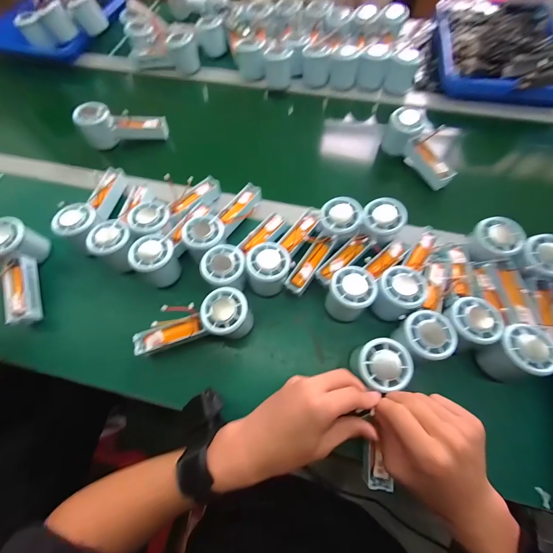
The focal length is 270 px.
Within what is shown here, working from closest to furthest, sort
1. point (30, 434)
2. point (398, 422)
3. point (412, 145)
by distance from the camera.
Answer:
point (398, 422) → point (30, 434) → point (412, 145)

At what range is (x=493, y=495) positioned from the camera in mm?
252

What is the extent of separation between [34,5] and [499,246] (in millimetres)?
1068

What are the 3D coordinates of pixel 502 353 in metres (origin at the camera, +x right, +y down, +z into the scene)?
(0.256, 0.087, 0.308)

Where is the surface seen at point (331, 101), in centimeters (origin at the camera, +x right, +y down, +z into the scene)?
(13.0, -41.1, 63.8)

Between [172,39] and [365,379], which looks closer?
[365,379]

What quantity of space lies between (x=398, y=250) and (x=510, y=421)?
0.244 m

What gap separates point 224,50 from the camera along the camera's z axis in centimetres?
64.6

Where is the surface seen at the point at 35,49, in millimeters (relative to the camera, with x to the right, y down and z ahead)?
(-590, -556, 667)

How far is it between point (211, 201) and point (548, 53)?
28.10 inches

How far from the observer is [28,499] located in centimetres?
36.7

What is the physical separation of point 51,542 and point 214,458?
0.143 m

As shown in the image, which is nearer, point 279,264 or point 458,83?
point 279,264

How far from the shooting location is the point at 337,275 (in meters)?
0.346

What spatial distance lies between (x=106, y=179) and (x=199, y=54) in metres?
0.434

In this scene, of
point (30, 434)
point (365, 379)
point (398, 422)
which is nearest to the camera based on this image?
point (398, 422)

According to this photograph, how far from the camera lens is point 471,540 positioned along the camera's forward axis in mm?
236

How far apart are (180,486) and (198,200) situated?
1.192 feet

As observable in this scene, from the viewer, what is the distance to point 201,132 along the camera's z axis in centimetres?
65.1

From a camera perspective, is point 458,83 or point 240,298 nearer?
point 240,298

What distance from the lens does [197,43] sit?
24.86 inches

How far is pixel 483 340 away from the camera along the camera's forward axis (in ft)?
1.002

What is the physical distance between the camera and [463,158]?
4.916 ft
